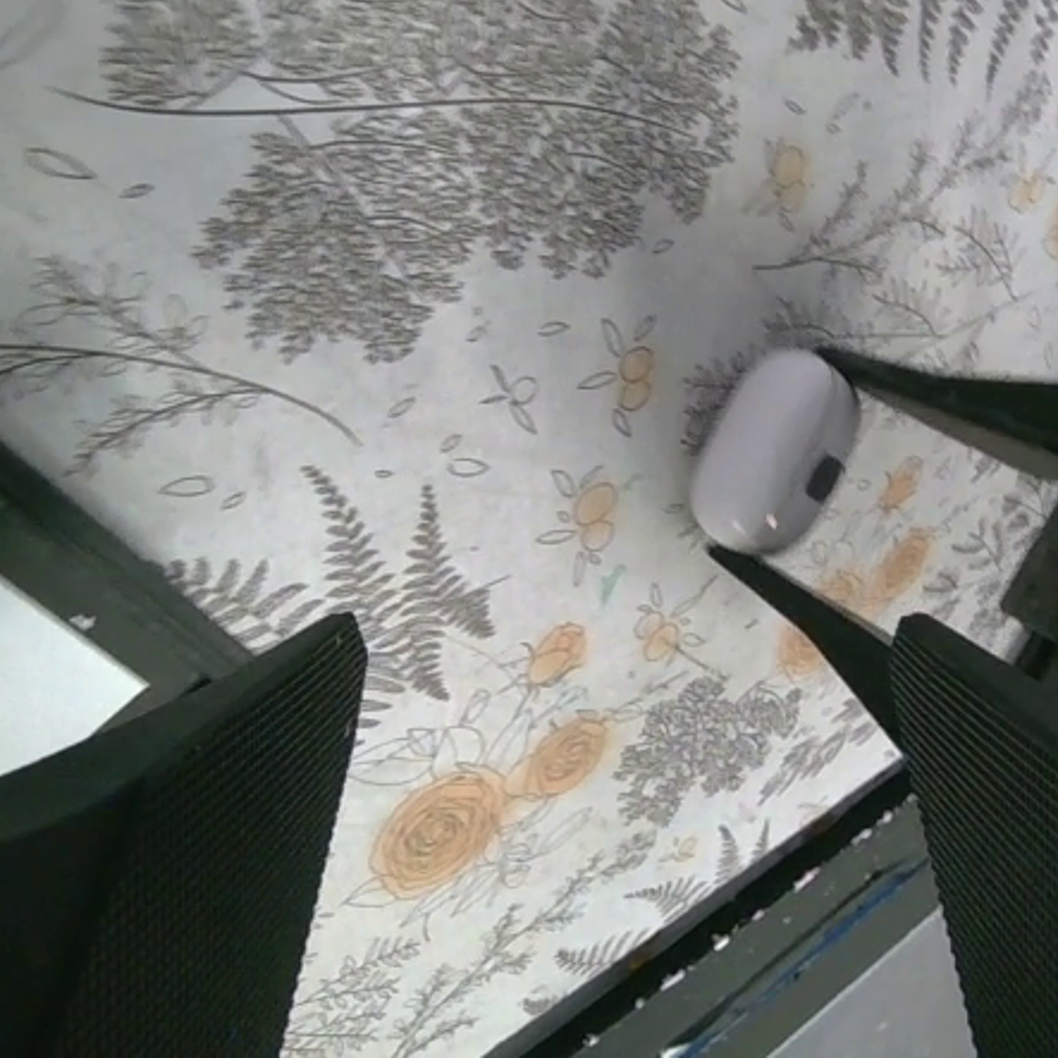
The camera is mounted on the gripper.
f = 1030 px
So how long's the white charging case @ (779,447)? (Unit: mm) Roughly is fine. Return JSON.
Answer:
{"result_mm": 53}
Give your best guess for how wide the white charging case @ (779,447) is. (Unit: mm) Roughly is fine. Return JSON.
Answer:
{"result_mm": 37}
